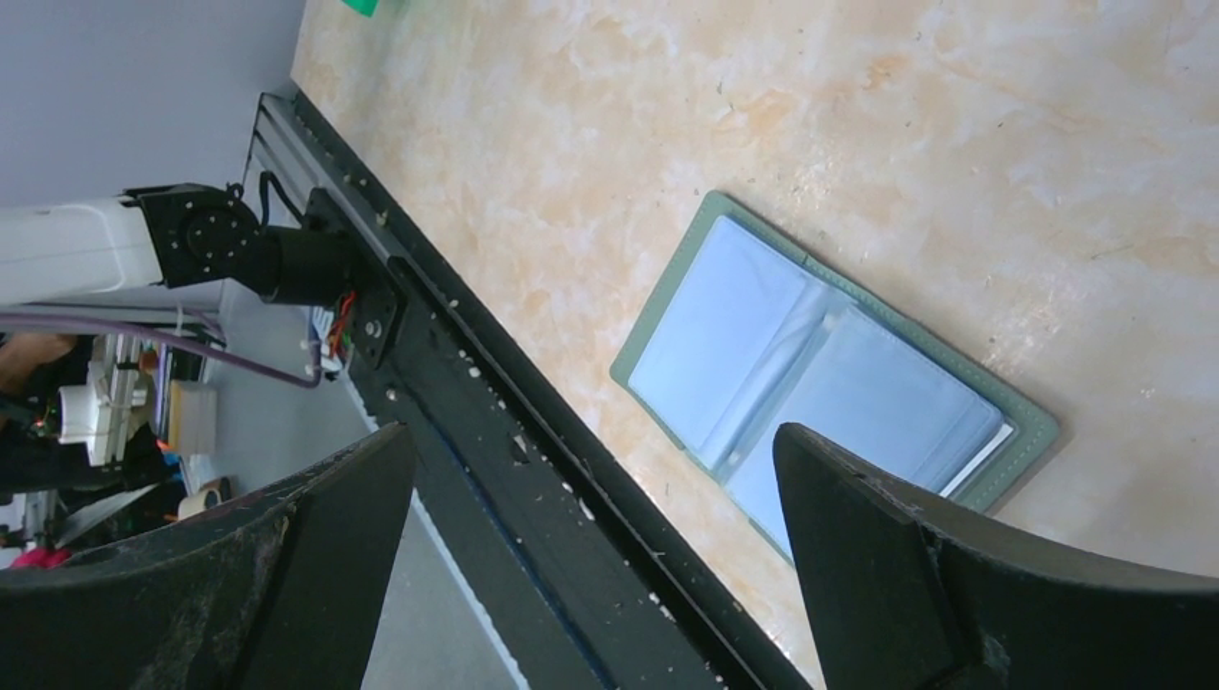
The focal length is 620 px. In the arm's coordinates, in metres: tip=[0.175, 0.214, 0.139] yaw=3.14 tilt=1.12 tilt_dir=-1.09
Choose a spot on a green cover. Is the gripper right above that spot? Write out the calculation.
Green cover: pixel (1034, 427)
Going straight down, the gripper lands at: (823, 415)
Offset right in the image ≈ 0.070 m
Offset up in the image ≈ -0.001 m
Image right, in the arm's axes = (cos(yaw), sin(yaw)) = (cos(3.14), sin(3.14)) = (-1.000, 0.002)
Image up, in the arm's axes = (-sin(yaw), cos(yaw)) = (-0.002, -1.000)
Move = offset right × image right + offset up × image up = 0.070 × (-1.000, 0.002) + (-0.001) × (-0.002, -1.000) = (-0.070, 0.001) m
Target = tip + move = (0.175, 0.214) + (-0.070, 0.001) = (0.105, 0.215) m
Length of the move = √((-0.070)² + 0.001²) = 0.070 m
Lined up (within 0.02 m)? 0.070 ≥ 0.02, so no
